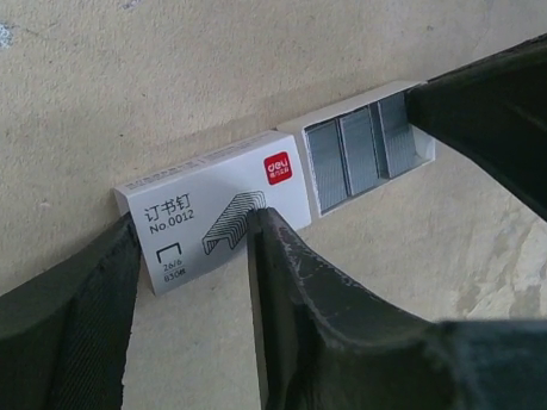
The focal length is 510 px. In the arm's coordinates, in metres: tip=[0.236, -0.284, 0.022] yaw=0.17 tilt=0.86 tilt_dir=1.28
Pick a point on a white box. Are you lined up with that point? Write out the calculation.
White box: at (188, 205)
Where the gripper would land if it went straight down: (202, 220)
Error right in the image ≈ -0.006 m
Error up in the image ≈ 0.006 m
Image right, in the arm's axes = (cos(yaw), sin(yaw)) = (cos(0.17), sin(0.17)) = (0.986, 0.169)
Image up, in the arm's axes = (-sin(yaw), cos(yaw)) = (-0.169, 0.986)
Move = error right · image right + error up · image up = -0.006 · (0.986, 0.169) + 0.006 · (-0.169, 0.986) = (-0.007, 0.005) m
Target = tip + move = (0.236, -0.284) + (-0.007, 0.005) = (0.229, -0.279) m
Length of the move = √((-0.007)² + 0.005²) = 0.009 m
Lined up (within 0.02 m)? 0.009 < 0.02, so yes
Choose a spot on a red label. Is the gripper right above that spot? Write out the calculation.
Red label: at (275, 163)
Where the gripper would land if it went straight down: (202, 220)
Error right in the image ≈ 0.021 m
Error up in the image ≈ 0.016 m
Image right, in the arm's axes = (cos(yaw), sin(yaw)) = (cos(0.17), sin(0.17)) = (0.986, 0.169)
Image up, in the arm's axes = (-sin(yaw), cos(yaw)) = (-0.169, 0.986)
Move = error right · image right + error up · image up = 0.021 · (0.986, 0.169) + 0.016 · (-0.169, 0.986) = (0.018, 0.019) m
Target = tip + move = (0.236, -0.284) + (0.018, 0.019) = (0.254, -0.265) m
Length of the move = √(0.018² + 0.019²) = 0.026 m
Lined up (within 0.02 m)? 0.026 ≥ 0.02, so no
